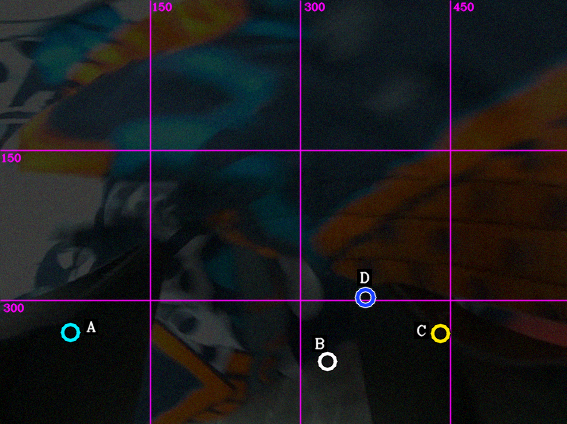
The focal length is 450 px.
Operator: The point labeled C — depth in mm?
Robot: 78 mm
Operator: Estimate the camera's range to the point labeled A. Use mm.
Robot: 82 mm
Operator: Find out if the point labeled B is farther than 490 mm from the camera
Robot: no
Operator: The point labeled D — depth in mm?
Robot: 125 mm
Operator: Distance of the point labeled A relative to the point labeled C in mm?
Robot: 67 mm
